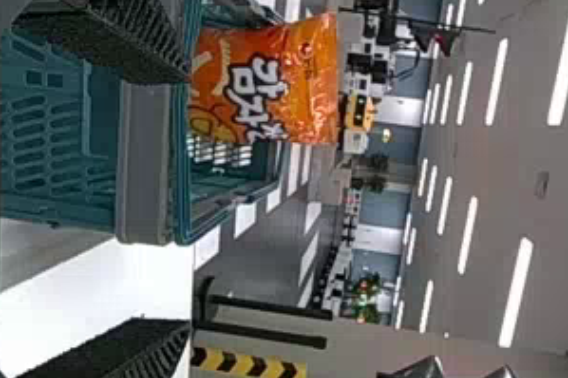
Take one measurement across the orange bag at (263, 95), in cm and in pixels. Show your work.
True size ≈ 12.5 cm
Edges: (263, 29), (263, 137)
Size in the image = 137 - 29 = 108 px
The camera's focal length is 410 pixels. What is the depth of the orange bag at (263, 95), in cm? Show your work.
Distance from the camera = focal length × true size / size in the image = 410 × 12.5 / 108 = 47.5 cm
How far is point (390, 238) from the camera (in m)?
11.17
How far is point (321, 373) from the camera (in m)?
2.52
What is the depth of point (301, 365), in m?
2.50
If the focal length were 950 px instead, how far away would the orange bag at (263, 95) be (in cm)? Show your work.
Distance from the camera = focal length × true size / size in the image = 950 × 12.5 / 108 = 110.0 cm
